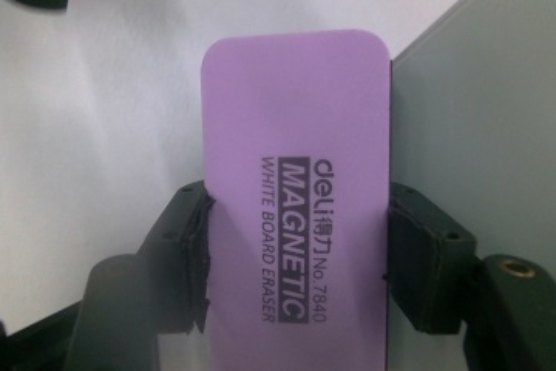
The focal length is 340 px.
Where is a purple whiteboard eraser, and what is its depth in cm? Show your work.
Position in the image: (297, 87)
Edge pixels: (215, 200), (386, 200)
Apparent span = 386 − 215 = 171 px
True span ≈ 4.1 cm
Depth = focal length × true span / apparent span = 340 × 4.1 / 171 = 8.2 cm
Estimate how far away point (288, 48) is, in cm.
7.9
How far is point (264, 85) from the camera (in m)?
0.080
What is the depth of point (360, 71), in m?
0.077
